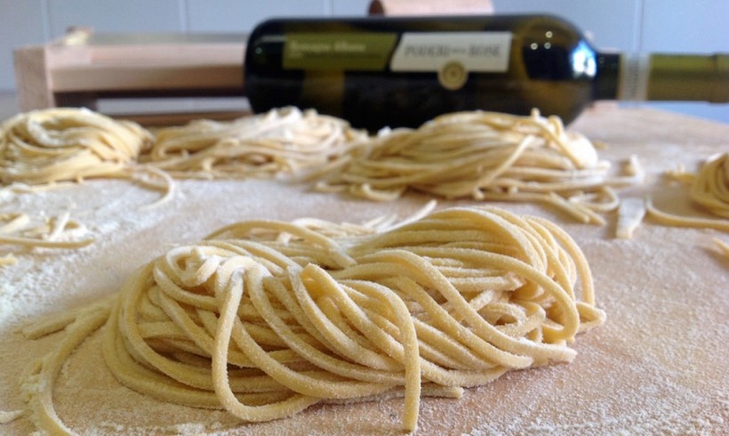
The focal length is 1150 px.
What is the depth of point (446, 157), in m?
0.648
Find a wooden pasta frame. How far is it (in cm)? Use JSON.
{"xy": [129, 68], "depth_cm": 81.5}
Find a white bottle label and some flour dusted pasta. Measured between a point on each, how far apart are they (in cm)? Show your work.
White bottle label: at (452, 52), depth ≈ 75.3 cm
Flour dusted pasta: at (482, 164), depth ≈ 63.8 cm
Offset in the image plane ≈ 7.9 cm
Depth offset = 75.3 − 63.8 = 11.5 cm
Total distance = √(offset in the image plane² + depth offset²) = √(7.9² + 11.5²) = 14.0 cm
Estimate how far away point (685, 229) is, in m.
0.582
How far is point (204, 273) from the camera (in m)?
0.462
